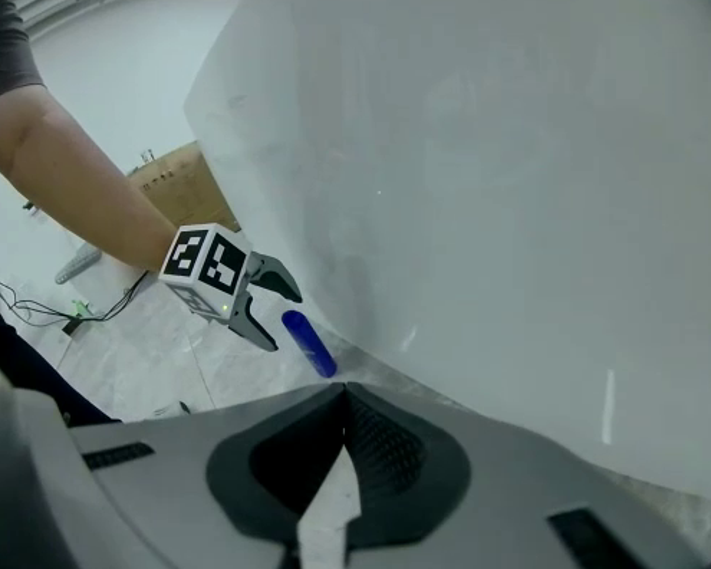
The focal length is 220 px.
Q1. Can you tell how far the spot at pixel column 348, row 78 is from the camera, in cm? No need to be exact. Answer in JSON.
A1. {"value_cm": 14}

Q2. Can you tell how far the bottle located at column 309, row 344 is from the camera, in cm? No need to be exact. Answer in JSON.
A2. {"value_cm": 38}

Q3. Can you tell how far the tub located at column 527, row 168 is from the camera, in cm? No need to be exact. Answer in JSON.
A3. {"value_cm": 11}

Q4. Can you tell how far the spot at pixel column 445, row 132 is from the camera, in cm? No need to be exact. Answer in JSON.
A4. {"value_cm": 13}

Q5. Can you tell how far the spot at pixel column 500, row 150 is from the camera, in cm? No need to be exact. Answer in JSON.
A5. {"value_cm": 12}

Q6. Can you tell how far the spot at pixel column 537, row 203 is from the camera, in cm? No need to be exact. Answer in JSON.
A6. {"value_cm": 12}

